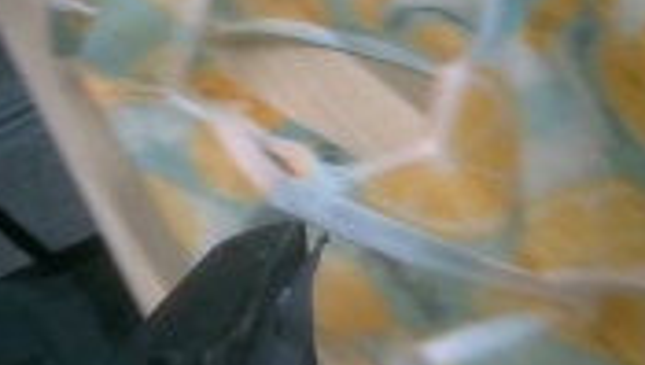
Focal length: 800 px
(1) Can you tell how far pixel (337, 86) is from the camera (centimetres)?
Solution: Maybe 25.4 centimetres.
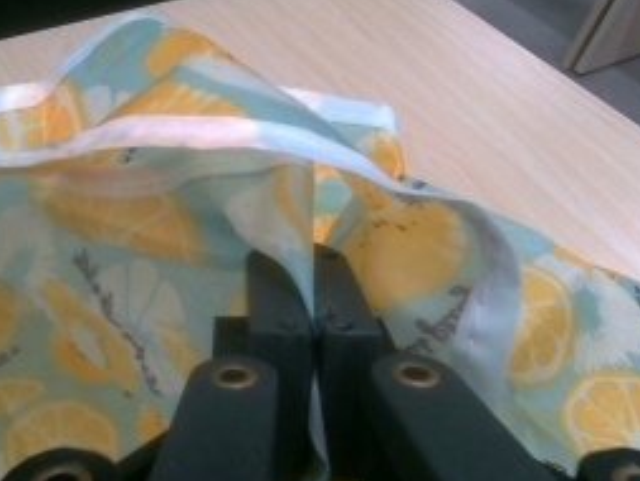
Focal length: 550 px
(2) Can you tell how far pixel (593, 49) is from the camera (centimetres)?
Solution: Maybe 155.1 centimetres.
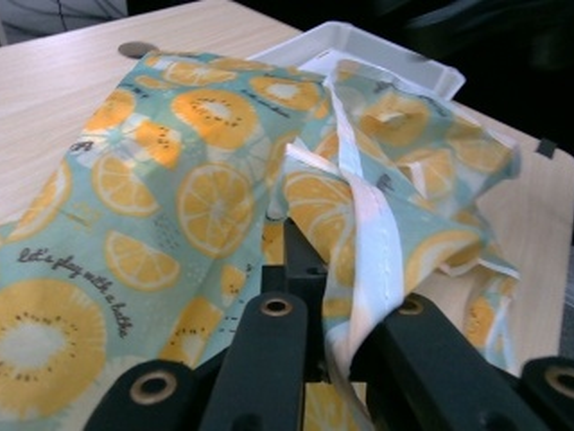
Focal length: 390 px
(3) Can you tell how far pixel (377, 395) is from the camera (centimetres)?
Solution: Maybe 7.1 centimetres.
